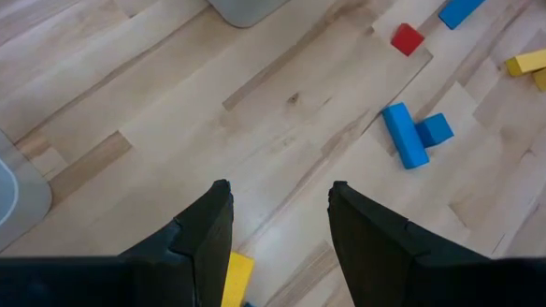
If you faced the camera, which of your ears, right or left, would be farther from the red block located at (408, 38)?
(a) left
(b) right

b

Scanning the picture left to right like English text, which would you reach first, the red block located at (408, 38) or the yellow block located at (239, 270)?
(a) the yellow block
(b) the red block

a

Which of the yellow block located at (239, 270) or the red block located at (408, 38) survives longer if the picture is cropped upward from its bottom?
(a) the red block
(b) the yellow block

a

